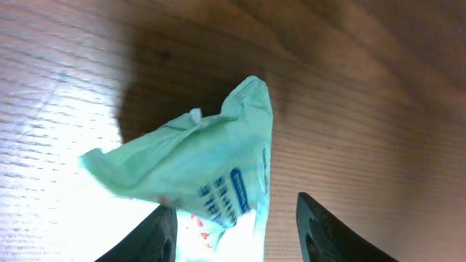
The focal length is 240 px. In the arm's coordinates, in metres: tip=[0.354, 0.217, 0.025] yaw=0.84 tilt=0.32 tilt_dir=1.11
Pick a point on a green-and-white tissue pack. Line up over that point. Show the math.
Green-and-white tissue pack: at (193, 167)
Spot straight below the gripper: (226, 207)
Error right in the image ≈ -0.012 m
Error up in the image ≈ 0.020 m
Image right, in the arm's axes = (cos(yaw), sin(yaw)) = (cos(0.84), sin(0.84)) = (0.667, 0.745)
Image up, in the arm's axes = (-sin(yaw), cos(yaw)) = (-0.745, 0.667)
Move = error right * image right + error up * image up = -0.012 * (0.667, 0.745) + 0.020 * (-0.745, 0.667) = (-0.023, 0.004) m
New position = tip + move = (0.354, 0.217) + (-0.023, 0.004) = (0.331, 0.221) m
Distance to move = sqrt((-0.023)^2 + 0.004^2) = 0.023 m
Lined up already (within 0.02 m)? 0.023 >= 0.02, so no
